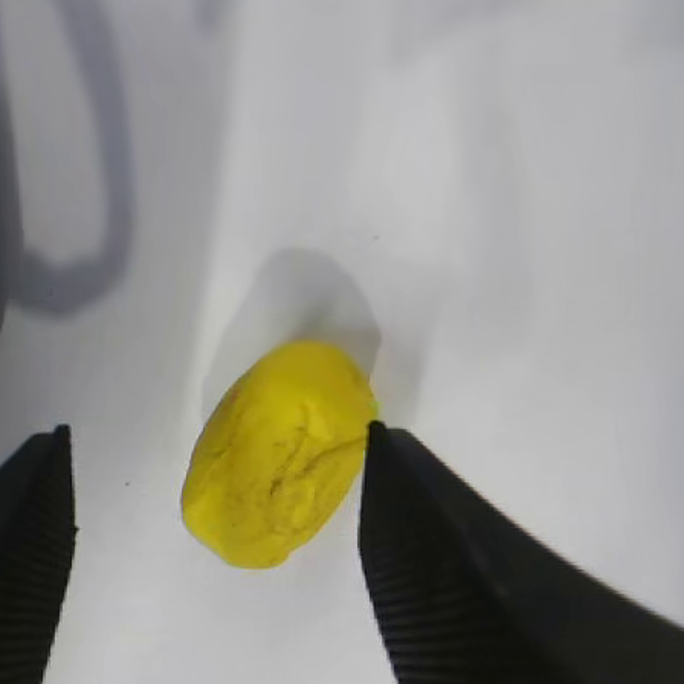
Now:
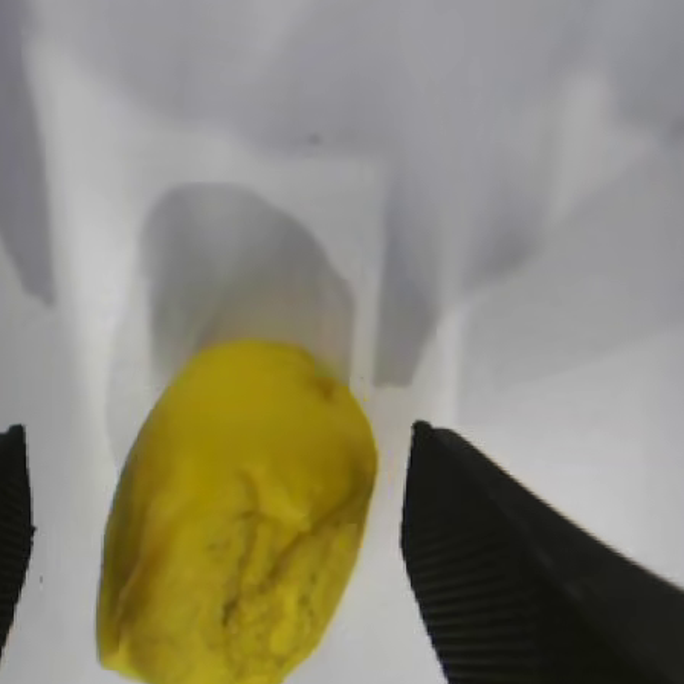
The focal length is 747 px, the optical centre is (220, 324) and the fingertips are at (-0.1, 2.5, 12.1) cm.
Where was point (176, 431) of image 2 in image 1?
[268, 375]
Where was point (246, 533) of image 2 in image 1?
[297, 440]
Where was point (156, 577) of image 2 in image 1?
[238, 456]
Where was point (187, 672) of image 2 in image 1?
[240, 520]
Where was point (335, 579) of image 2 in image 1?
[335, 492]
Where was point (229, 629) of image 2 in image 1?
[272, 497]
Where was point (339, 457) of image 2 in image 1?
[358, 413]
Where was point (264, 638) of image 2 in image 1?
[291, 510]
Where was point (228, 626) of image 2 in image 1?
[272, 495]
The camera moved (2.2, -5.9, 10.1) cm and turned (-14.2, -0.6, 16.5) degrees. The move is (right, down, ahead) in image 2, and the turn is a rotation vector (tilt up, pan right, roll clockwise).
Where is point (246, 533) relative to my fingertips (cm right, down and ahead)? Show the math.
In image 1: (297, 440)
Lens distortion: small
Without the rotation = (297, 440) rotated by (14.2, 0.6, -16.5) degrees = (308, 229)
Disparity in y = 229 - 533 = -304 px
Pixels from centre = 229 - 324 = -95 px
Depth = (focal length * move down - pixels from centre * move ahead) / disparity = (747 * (-5.9) - (-95) * 10.1) / (-304) = (-4407.3 - (-959.5)) / (-304) = -3447.8 / (-304) = 11.3 cm
Right of the camera = (x - centre x) * depth / focal length = (246 - 220) * 11.3 / 747 = 0.4 cm
Down from the camera = (y - centre y) * depth / focal length = (533 - 324) * 11.3 / 747 = 3.2 cm
From the fingertips = (right, down, depth) - fingertips = (0.4, 3.2, 11.3) - (-0.1, 2.5, 12.1) = (0.5, 0.7, -0.8) cm
If I closed now, would that point be between the fingertips? yes
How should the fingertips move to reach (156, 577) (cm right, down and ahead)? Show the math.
In image 1: (238, 456)
Lens distortion: small
Without the rotation = (238, 456) rotated by (14.2, 0.6, -16.5) degrees = (255, 260)
Disparity in y = 260 - 577 = -317 px
Pixels from centre = 260 - 324 = -64 px
Depth = (focal length * move down - pixels from centre * move ahead) / disparity = (747 * (-5.9) - (-64) * 10.1) / (-317) = (-4407.3 - (-646.4)) / (-317) = -3760.9 / (-317) = 11.9 cm
Right of the camera = (x - centre x) * depth / focal length = (156 - 220) * 11.9 / 747 = -1.0 cm
Down from the camera = (y - centre y) * depth / focal length = (577 - 324) * 11.9 / 747 = 4.0 cm
From the fingertips = (right, down, depth) - fingertips = (-1.0, 4.0, 11.9) - (-0.1, 2.5, 12.1) = (-0.9, 1.5, -0.2) cm
If I closed now, would that point be between the fingertips? maybe
